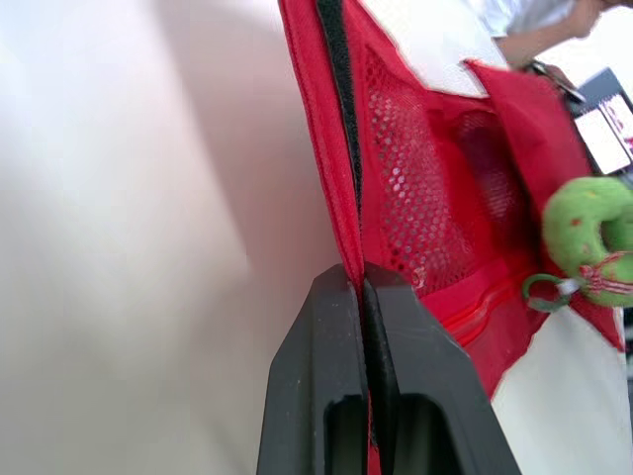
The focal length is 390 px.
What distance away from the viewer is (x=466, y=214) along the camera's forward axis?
0.19 metres

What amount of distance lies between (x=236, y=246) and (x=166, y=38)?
0.07m

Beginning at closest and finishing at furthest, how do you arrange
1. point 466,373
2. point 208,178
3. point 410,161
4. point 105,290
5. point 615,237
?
point 466,373 → point 105,290 → point 208,178 → point 410,161 → point 615,237

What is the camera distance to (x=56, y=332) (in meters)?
0.07

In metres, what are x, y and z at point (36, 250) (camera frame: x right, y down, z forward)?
(-0.056, 0.002, 0.075)

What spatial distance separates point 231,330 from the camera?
0.324 feet

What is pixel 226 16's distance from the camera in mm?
154

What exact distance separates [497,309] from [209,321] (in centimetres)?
14.0

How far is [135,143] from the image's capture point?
101 millimetres

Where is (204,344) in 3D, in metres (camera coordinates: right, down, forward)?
(-0.027, 0.025, 0.092)

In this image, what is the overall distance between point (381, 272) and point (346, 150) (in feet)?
0.10

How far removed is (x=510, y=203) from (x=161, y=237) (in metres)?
0.19

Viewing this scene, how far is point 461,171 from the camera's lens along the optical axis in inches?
7.90

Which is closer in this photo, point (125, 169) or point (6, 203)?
point (6, 203)

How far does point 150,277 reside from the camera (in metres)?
0.09

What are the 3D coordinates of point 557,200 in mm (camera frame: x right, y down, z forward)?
(117, -19, 190)

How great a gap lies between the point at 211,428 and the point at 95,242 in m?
0.05

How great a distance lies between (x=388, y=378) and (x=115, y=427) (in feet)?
0.17

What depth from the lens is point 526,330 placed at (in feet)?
0.68

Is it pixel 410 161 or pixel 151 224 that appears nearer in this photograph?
pixel 151 224

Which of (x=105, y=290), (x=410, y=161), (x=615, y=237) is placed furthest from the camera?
(x=615, y=237)

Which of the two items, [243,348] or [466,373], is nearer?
[466,373]

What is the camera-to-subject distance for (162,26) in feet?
0.42
